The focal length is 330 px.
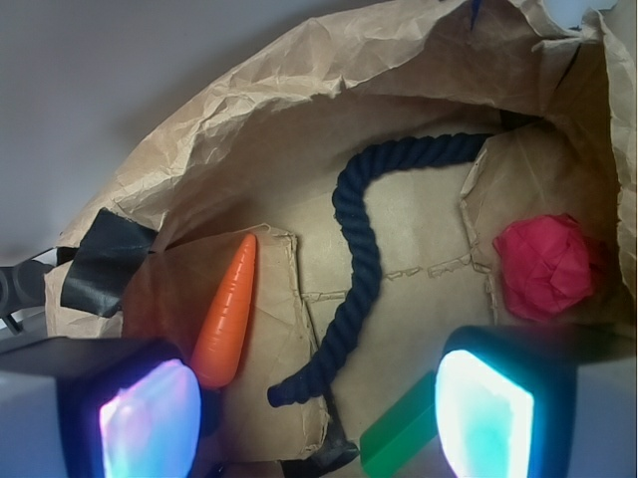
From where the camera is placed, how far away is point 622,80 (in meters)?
0.084

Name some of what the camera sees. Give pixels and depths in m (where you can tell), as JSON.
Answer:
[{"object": "green block", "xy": [399, 437], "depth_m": 0.169}, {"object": "red crumpled ball", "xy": [545, 268], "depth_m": 0.141}, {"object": "blue rope", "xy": [361, 260]}, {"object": "orange carrot", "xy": [226, 314], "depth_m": 0.199}]

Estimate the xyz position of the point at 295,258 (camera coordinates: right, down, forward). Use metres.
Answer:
(-0.005, 0.009, 0.208)

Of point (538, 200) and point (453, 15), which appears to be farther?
point (538, 200)

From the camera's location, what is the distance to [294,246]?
20.6 cm

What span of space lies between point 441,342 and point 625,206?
12.0cm

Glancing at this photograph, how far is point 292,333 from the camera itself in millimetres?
205

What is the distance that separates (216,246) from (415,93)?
0.146 meters

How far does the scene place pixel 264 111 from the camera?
0.388 ft

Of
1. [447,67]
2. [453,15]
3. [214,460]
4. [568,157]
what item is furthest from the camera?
[214,460]

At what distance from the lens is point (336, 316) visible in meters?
0.186

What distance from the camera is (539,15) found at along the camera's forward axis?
0.090 m

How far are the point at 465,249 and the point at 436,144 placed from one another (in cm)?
6.3

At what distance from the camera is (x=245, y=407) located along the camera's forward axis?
0.207 m

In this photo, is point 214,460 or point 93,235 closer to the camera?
point 93,235

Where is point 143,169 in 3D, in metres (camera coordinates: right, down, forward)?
(-0.060, -0.028, 0.121)

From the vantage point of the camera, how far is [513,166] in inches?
7.09

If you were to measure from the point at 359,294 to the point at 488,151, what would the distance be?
0.109 m
